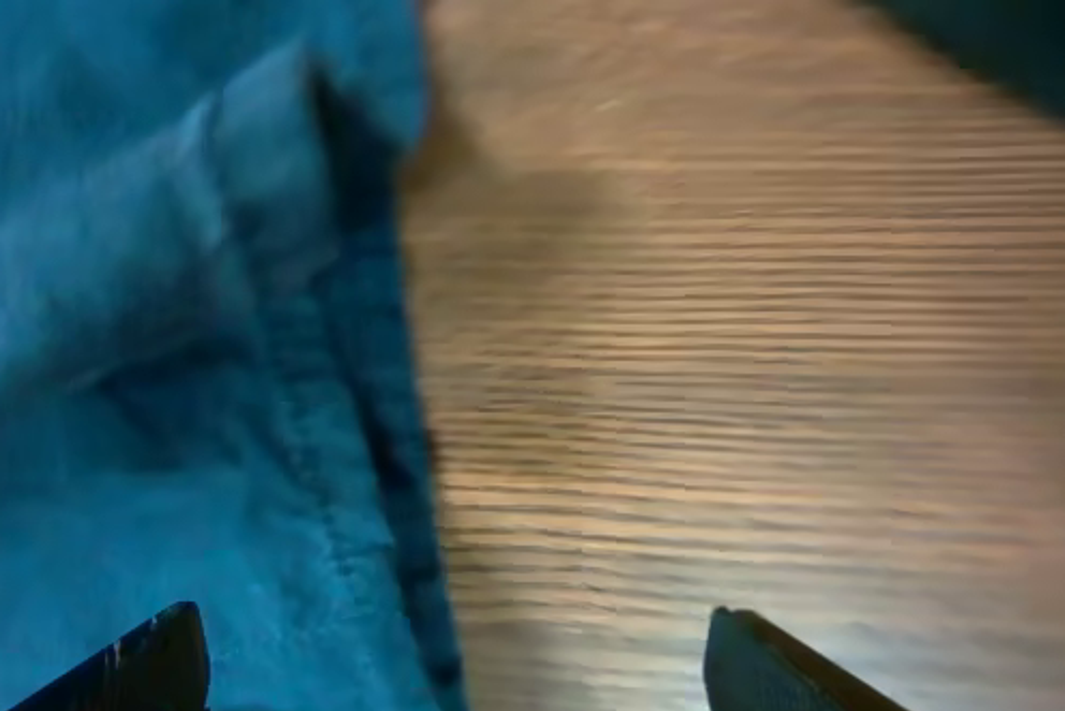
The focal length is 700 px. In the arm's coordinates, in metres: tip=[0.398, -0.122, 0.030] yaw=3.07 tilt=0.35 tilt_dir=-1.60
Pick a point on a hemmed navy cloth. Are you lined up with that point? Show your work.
Hemmed navy cloth: pixel (108, 411)
Where the gripper would land: (475, 548)
Gap right in the picture ≈ -0.074 m
Gap up in the picture ≈ 0.026 m
Picture right, in the arm's axes = (cos(yaw), sin(yaw)) = (cos(3.07), sin(3.07)) = (-0.997, 0.072)
Picture up, in the arm's axes = (-sin(yaw), cos(yaw)) = (-0.072, -0.997)
Move = gap right * picture right + gap up * picture up = -0.074 * (-0.997, 0.072) + 0.026 * (-0.072, -0.997) = (0.072, -0.031) m
Target = tip + move = (0.398, -0.122) + (0.072, -0.031) = (0.470, -0.153) m
Distance to move = sqrt(0.072^2 + (-0.031)^2) = 0.078 m
Lined up (within 0.02 m)? 0.078 >= 0.02, so no
